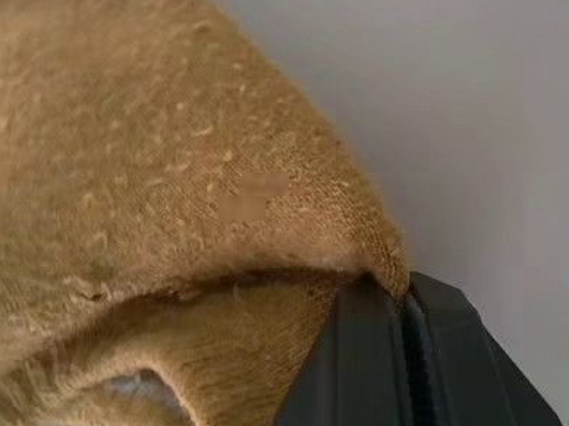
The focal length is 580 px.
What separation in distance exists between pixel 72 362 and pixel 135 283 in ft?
0.054

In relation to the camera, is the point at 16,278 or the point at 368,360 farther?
the point at 16,278

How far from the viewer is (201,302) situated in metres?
0.092

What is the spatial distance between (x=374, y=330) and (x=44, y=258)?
0.167ft

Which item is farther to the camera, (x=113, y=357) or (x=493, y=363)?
(x=113, y=357)

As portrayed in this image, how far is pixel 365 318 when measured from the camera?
2.88 inches

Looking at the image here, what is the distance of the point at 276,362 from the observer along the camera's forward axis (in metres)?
0.087

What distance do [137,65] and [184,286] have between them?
0.116 feet

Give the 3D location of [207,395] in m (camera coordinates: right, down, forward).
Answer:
(-0.011, 0.027, 0.084)

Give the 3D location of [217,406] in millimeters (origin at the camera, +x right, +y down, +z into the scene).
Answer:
(-10, 28, 83)

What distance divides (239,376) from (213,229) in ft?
0.073

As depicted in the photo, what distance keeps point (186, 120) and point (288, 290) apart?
0.030 metres

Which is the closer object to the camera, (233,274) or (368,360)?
(368,360)

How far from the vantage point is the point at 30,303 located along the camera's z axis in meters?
0.089

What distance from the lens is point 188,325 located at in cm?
8.9

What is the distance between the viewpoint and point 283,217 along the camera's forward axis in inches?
3.35

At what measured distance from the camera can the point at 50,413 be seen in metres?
0.095

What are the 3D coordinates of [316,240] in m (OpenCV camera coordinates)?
(0.005, 0.004, 0.085)

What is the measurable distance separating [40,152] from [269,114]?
0.118 feet

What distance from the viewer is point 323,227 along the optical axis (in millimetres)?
83

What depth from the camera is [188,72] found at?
9.1cm
